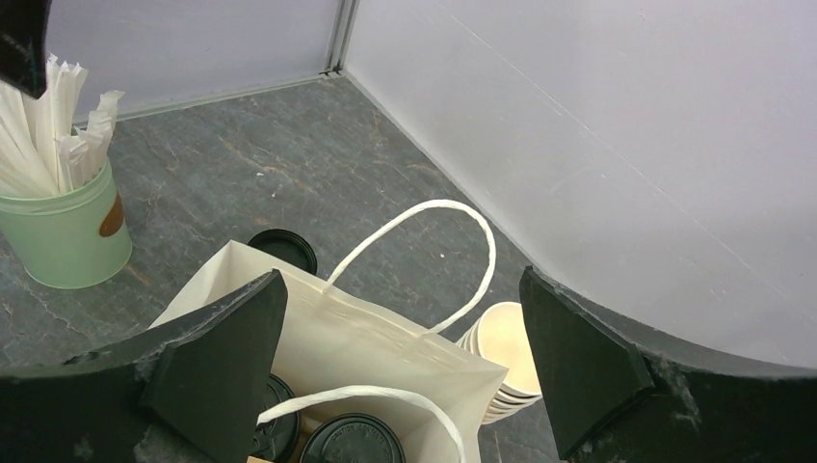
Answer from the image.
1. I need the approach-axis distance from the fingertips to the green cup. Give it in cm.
17.8 centimetres
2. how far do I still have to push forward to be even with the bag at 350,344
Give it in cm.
5.5 centimetres
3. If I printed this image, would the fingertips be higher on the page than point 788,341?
Yes
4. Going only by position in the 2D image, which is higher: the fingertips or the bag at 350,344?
The fingertips
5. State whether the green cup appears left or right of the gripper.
Left
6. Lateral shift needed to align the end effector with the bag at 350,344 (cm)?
Left 4.2 centimetres
